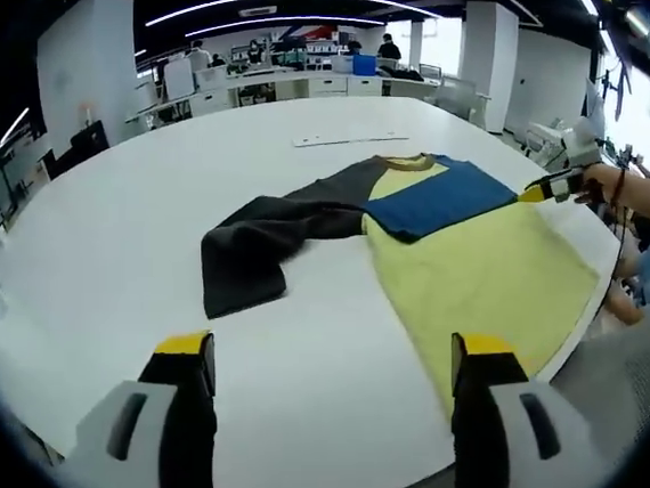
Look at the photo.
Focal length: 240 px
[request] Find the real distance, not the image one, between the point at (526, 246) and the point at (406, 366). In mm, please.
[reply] 267
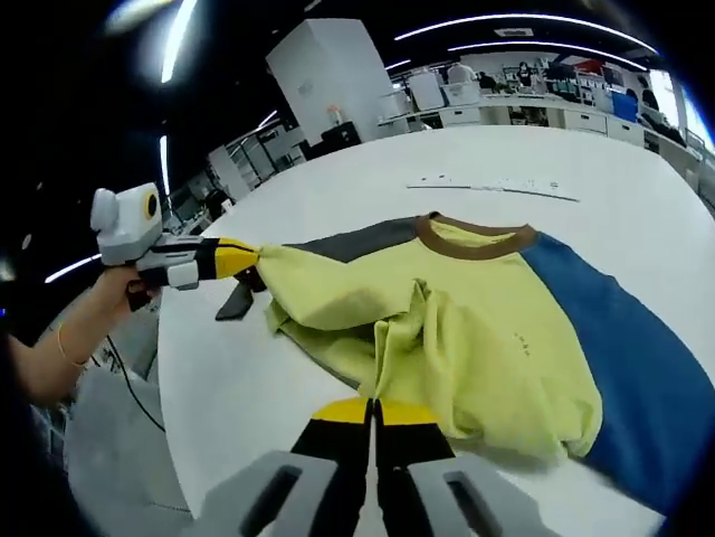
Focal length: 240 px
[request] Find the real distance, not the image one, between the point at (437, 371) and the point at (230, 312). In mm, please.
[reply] 325
